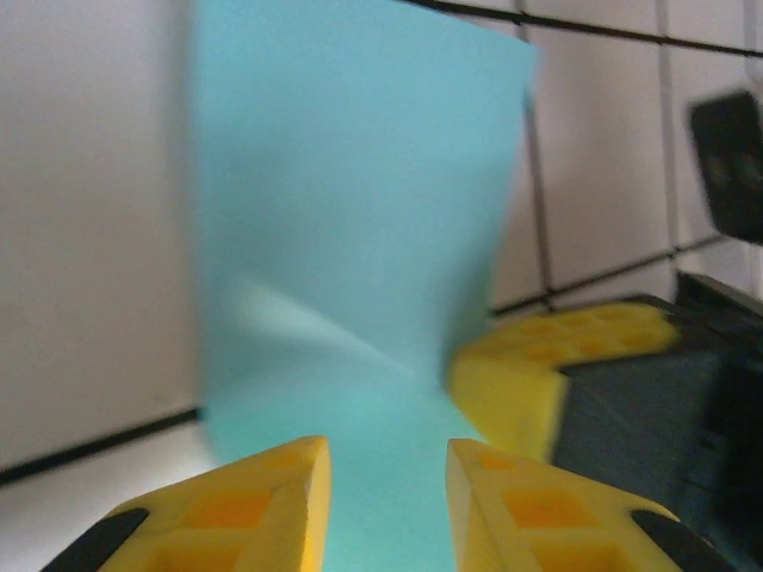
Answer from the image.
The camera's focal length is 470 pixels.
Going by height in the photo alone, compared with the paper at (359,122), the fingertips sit lower.
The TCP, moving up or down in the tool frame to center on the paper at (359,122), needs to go 6 centimeters up.
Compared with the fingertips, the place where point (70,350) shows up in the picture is higher.
